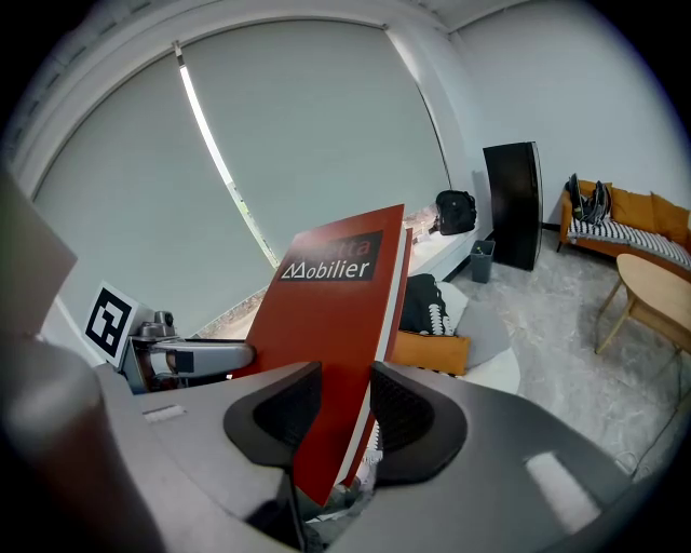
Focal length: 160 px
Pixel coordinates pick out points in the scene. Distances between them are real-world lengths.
| spatial distance the spot at pixel x=329, y=410 to the spot at pixel x=312, y=130 | 116.7cm |
| the spot at pixel x=216, y=213 distance to camera | 68.0cm |
| the spot at pixel x=437, y=162 range from camera | 118.3cm |
| range to the spot at pixel x=312, y=130 | 73.6cm |
| the spot at pixel x=355, y=288 depth from viewpoint | 13.2cm |
| camera depth of the spot at pixel x=260, y=369 | 14.1cm |
| nearer the camera, the spot at pixel x=376, y=193 or the spot at pixel x=329, y=410 | the spot at pixel x=329, y=410 |
| 3D dist the spot at pixel x=216, y=213 to the spot at pixel x=437, y=162 | 174.1cm |
